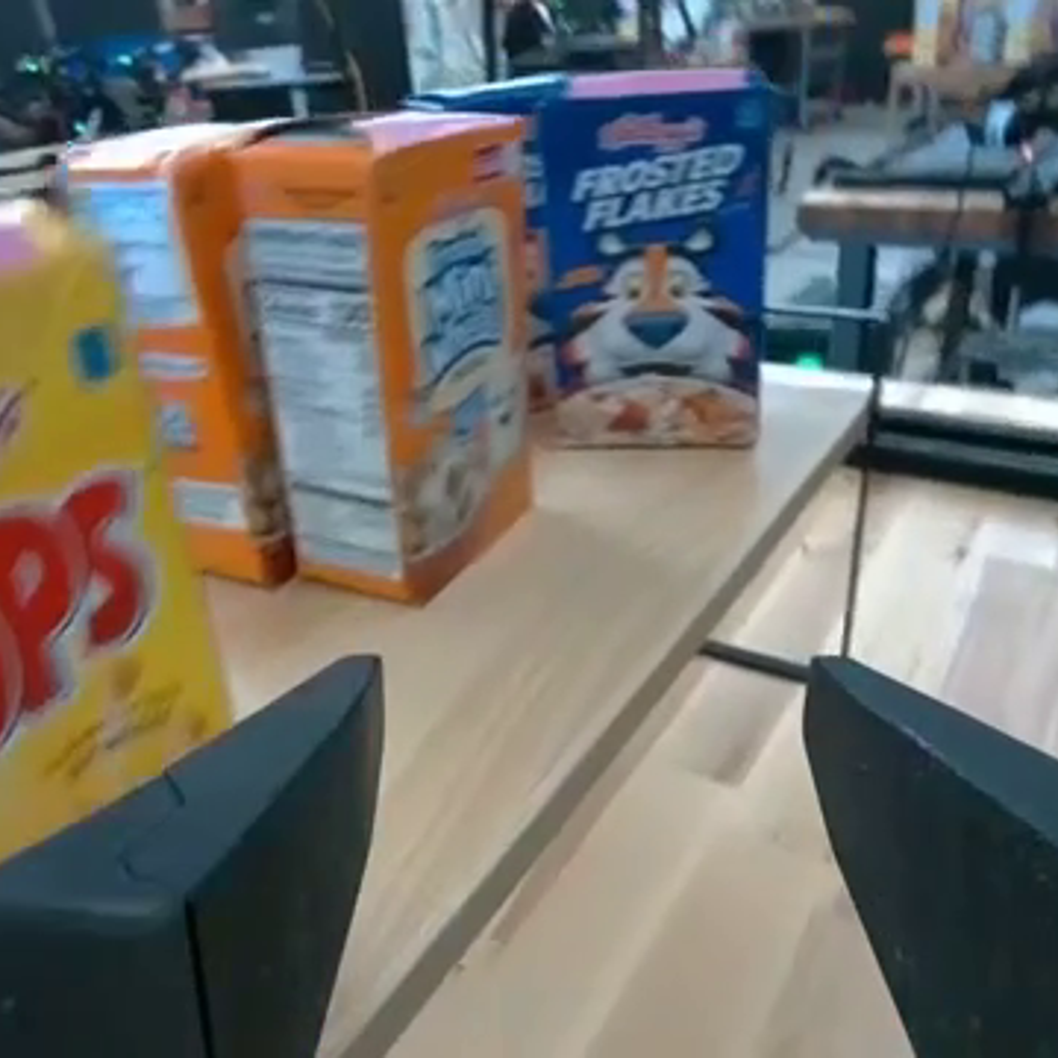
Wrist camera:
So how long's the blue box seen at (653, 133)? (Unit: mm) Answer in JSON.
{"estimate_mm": 123}

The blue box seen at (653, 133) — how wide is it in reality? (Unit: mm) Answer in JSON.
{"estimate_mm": 72}

